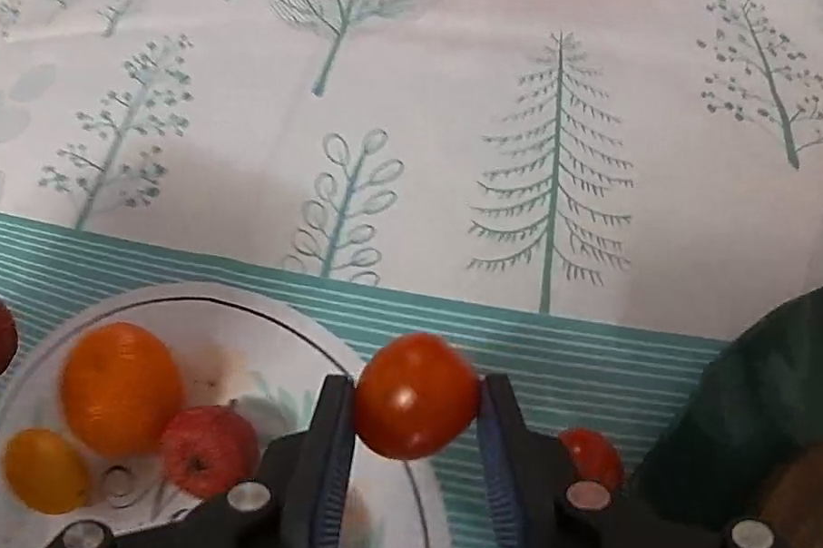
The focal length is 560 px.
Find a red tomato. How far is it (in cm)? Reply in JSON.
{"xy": [415, 401], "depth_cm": 10.9}
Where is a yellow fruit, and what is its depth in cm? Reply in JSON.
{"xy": [47, 475], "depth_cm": 14.8}
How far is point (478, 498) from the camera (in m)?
0.161
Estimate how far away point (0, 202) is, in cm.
23.9
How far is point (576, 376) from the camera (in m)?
0.177
